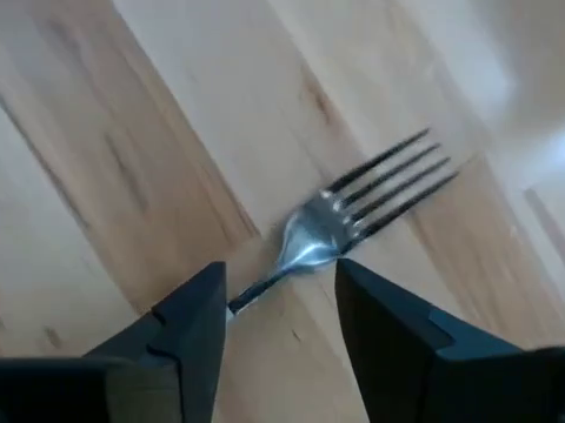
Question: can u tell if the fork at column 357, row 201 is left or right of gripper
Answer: right

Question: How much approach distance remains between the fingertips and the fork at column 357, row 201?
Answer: 2.2 centimetres

